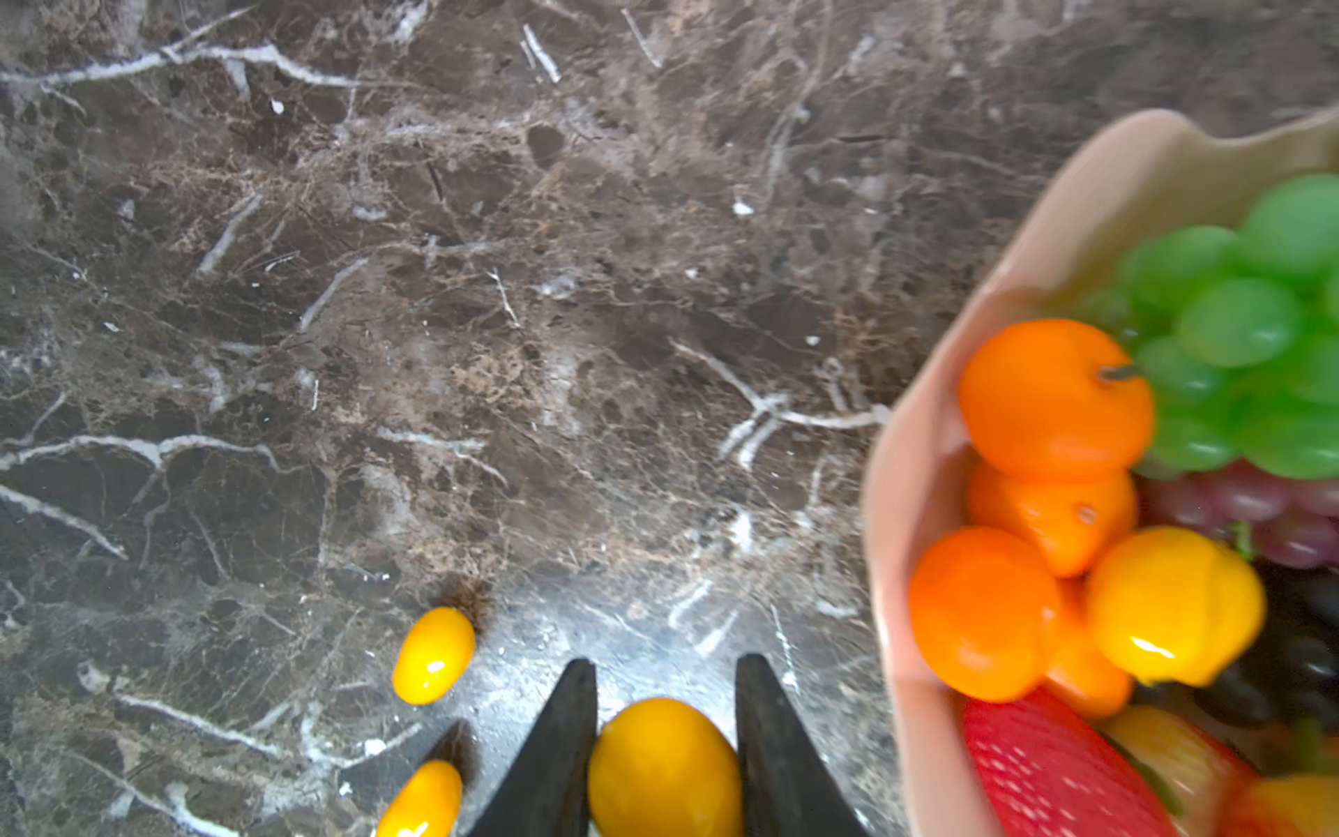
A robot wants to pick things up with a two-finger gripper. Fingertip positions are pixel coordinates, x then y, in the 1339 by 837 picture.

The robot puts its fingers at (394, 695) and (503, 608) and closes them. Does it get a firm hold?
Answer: Yes

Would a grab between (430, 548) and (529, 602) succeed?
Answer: No

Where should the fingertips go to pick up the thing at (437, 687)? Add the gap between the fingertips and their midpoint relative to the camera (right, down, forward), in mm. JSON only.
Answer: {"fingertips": [[399, 619], [497, 675]], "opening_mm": 47, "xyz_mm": [-93, 92, 196]}

